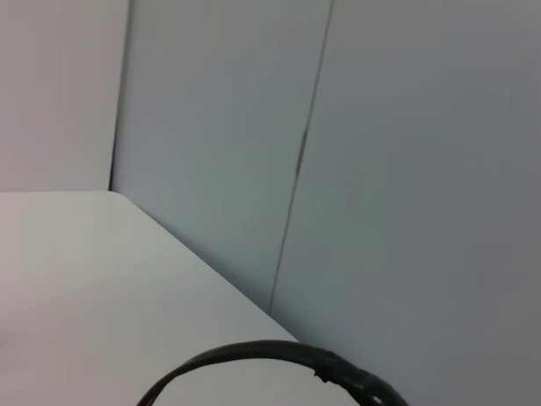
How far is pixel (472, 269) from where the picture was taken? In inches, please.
15.9 in
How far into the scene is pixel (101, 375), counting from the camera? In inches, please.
16.9 in
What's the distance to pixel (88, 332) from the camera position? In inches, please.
19.0 in
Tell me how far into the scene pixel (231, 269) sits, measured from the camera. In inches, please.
25.6 in
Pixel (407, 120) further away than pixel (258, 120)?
No
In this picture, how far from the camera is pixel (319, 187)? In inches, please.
20.7 in
